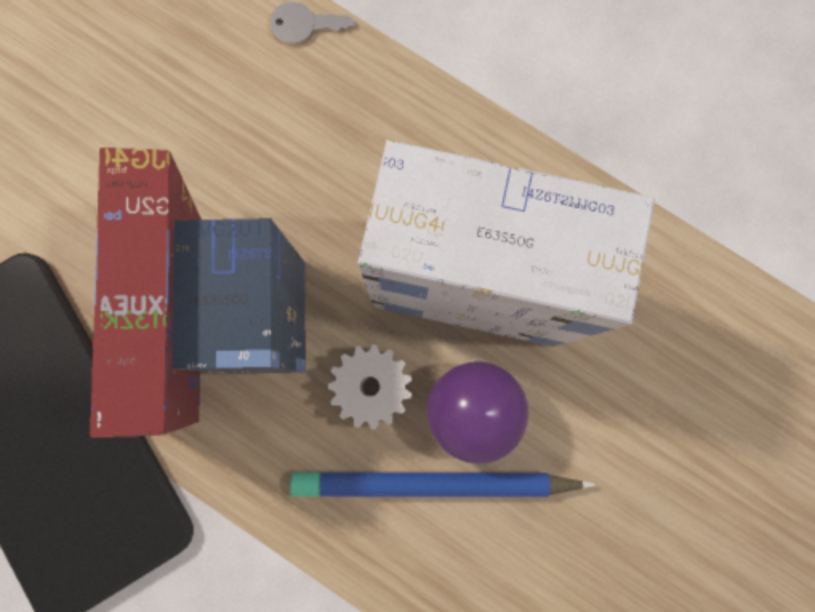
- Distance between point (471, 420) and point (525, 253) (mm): 87
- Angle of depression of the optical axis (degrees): 83
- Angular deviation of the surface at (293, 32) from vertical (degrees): 88
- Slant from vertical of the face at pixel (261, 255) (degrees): 88
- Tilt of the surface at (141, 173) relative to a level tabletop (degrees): 10
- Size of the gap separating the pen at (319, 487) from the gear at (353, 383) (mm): 20
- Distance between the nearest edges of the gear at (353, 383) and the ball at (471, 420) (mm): 8
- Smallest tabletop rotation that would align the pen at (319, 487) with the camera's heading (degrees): 88
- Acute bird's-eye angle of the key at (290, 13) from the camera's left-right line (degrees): 9
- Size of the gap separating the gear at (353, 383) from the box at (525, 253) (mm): 18
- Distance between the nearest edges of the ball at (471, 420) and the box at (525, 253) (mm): 15
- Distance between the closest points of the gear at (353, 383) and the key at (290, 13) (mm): 150
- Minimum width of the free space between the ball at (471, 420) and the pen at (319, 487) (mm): 9
